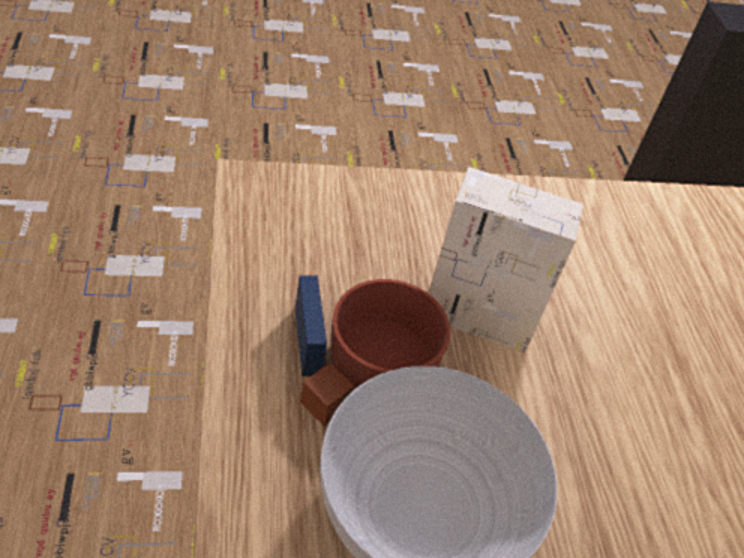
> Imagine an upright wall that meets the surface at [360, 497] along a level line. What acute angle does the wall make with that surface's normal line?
roughly 30 degrees
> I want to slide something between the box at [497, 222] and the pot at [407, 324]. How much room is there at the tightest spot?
roughly 0.022 m
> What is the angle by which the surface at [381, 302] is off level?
roughly 84 degrees
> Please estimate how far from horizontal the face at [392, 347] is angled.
roughly 0 degrees
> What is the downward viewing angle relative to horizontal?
roughly 47 degrees
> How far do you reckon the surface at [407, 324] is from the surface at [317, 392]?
roughly 0.171 m
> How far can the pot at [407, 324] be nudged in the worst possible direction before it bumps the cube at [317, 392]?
roughly 0.007 m
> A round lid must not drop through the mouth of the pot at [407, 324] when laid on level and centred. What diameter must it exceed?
roughly 0.128 m
